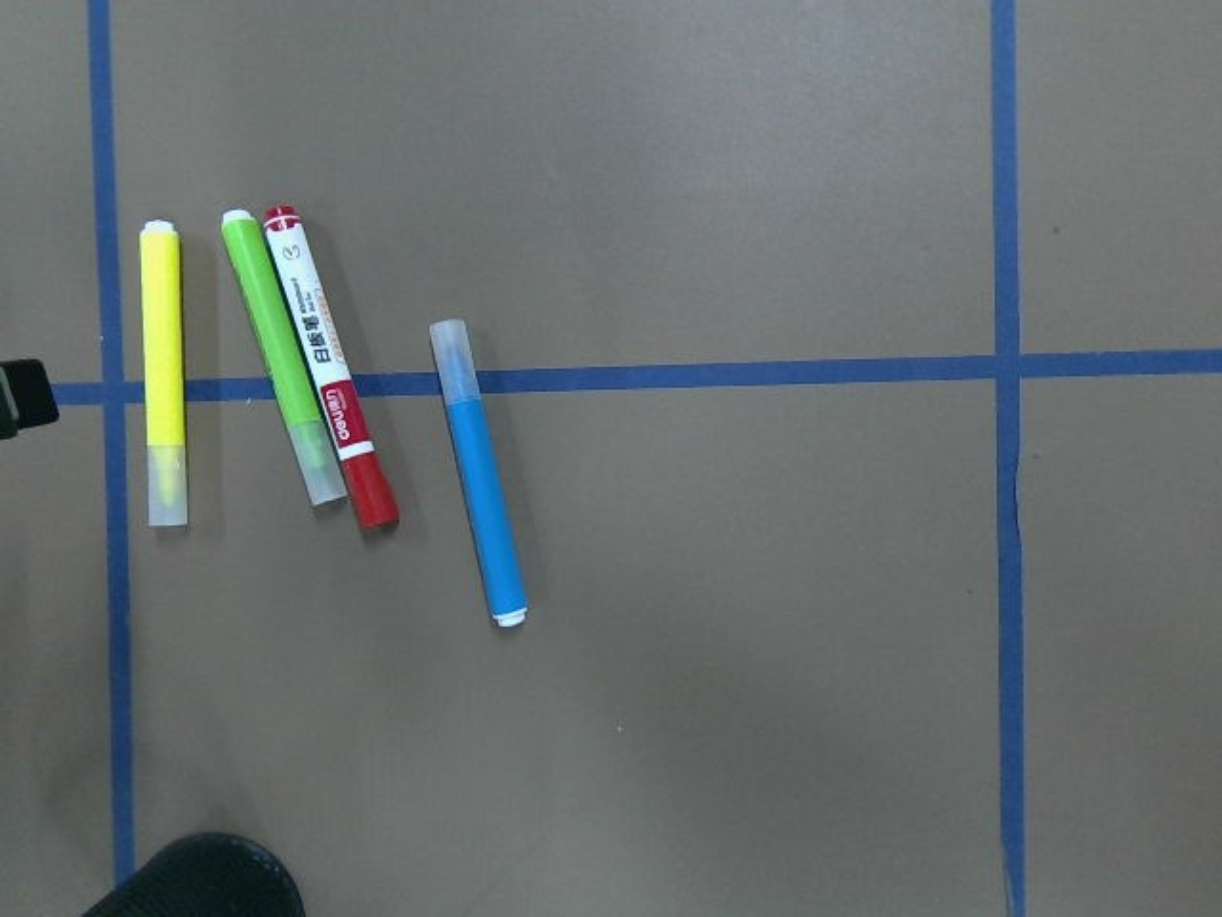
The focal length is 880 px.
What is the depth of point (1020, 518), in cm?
37.5
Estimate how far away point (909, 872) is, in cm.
38.0
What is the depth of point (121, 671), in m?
0.400
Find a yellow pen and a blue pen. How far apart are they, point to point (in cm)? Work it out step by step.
Yellow pen: at (159, 239), depth ≈ 38.6 cm
Blue pen: at (451, 348), depth ≈ 37.7 cm
Difference across the image ≈ 13.9 cm
Depth difference = 38.6 - 37.7 = 0.9 cm
Distance = sqrt(difference across the image^2 + depth difference^2) = sqrt(13.9^2 + 0.9^2) = 13.9 cm
